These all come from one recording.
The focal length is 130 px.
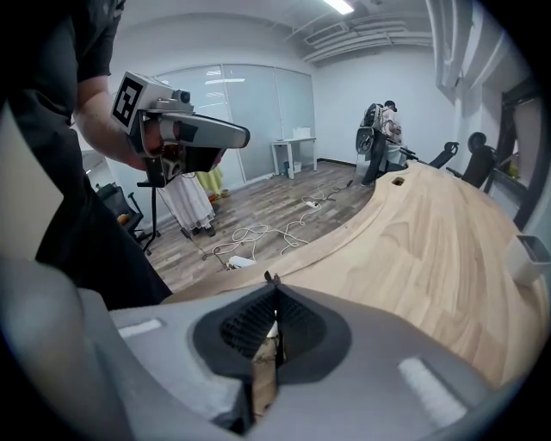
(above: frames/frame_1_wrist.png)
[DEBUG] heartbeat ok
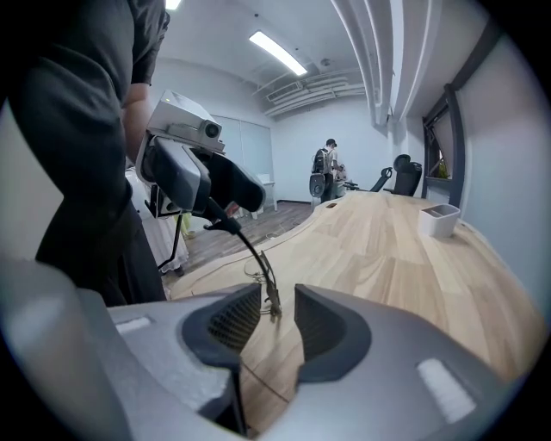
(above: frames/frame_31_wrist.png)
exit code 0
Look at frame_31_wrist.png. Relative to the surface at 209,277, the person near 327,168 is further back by 210 cm.
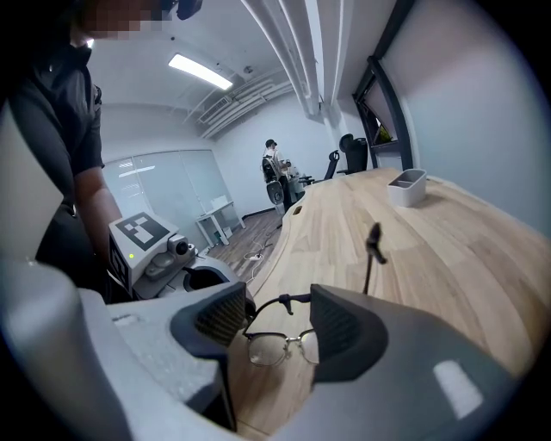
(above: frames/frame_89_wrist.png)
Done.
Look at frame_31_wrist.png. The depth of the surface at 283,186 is 419 cm.
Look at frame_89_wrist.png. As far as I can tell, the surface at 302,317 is 17 cm from the camera.
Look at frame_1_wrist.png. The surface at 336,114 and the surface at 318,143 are 99 cm apart.
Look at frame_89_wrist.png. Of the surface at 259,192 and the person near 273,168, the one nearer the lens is the person near 273,168.
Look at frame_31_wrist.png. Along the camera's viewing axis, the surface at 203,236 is 220 cm out.
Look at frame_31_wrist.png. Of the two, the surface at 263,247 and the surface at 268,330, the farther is the surface at 263,247.
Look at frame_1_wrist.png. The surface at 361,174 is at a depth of 252 cm.
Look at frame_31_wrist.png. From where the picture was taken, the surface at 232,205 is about 14 cm away.
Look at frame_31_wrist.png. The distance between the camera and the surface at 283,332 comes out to 12 cm.
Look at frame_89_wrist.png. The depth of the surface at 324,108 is 224 cm.
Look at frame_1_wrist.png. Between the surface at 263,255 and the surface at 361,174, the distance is 277 cm.
